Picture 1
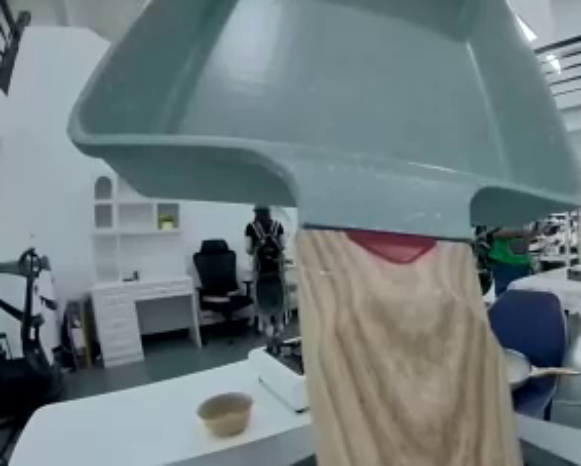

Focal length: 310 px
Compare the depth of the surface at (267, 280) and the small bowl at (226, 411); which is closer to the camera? small bowl at (226, 411)
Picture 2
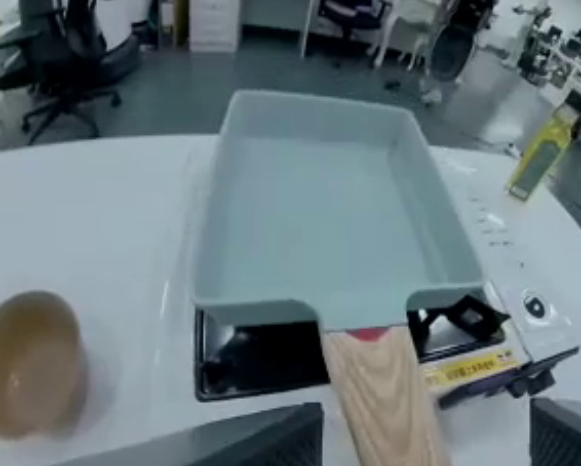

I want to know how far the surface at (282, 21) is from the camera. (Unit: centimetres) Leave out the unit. 301
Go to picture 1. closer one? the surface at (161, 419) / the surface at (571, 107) surface at (161, 419)
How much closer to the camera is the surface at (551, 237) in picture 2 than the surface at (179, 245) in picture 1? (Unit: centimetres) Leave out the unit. 346
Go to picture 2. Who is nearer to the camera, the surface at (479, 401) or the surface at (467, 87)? surface at (479, 401)
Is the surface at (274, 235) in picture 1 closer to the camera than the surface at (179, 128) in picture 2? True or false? False.
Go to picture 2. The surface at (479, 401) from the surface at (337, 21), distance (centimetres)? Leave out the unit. 312
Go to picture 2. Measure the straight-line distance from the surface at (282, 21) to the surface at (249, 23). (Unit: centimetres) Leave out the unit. 33
